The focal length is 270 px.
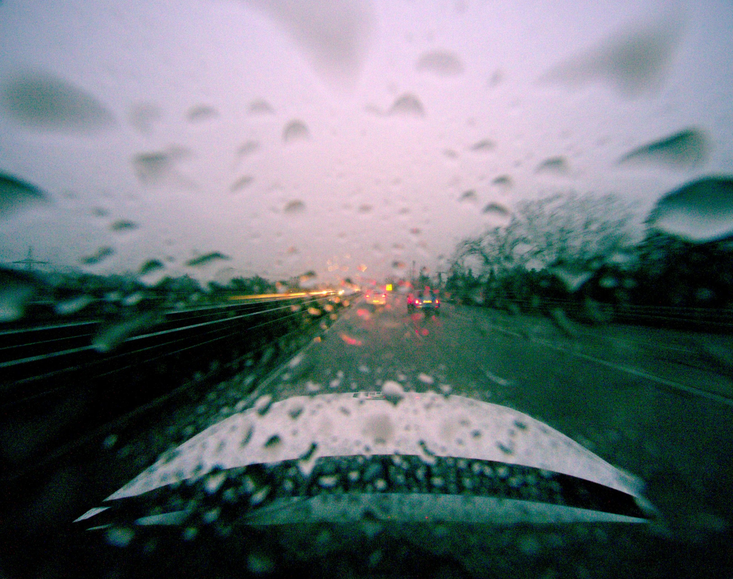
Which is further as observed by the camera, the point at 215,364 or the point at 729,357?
the point at 729,357

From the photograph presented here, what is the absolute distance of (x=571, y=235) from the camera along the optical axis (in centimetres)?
2421

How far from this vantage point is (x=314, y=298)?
20.5m

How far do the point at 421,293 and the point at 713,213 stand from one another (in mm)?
37812

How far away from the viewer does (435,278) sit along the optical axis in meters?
15.5

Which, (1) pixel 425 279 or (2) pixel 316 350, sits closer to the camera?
(2) pixel 316 350

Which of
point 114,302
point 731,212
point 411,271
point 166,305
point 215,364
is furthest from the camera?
point 731,212

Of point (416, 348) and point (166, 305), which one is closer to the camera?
point (416, 348)

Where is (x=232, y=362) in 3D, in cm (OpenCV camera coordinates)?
(-280, 148, 550)

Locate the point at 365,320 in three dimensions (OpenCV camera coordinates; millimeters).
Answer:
(-520, 2591, 21986)

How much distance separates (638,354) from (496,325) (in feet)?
16.1

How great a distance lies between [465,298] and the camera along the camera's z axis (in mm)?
15177

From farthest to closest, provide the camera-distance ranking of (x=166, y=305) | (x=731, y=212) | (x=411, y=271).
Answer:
(x=731, y=212) → (x=166, y=305) → (x=411, y=271)

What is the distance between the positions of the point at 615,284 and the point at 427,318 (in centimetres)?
1295

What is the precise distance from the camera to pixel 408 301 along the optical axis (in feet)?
50.6

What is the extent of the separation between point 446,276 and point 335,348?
994 centimetres

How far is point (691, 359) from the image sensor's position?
19.1ft

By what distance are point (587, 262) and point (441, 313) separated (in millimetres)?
12079

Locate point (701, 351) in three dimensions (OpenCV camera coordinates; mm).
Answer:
(7693, 1476, 6401)

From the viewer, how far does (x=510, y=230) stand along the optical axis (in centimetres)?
3348

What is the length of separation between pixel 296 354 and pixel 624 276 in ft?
78.6

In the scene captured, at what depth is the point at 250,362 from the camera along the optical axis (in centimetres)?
590

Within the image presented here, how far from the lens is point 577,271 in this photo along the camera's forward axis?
20.6 m
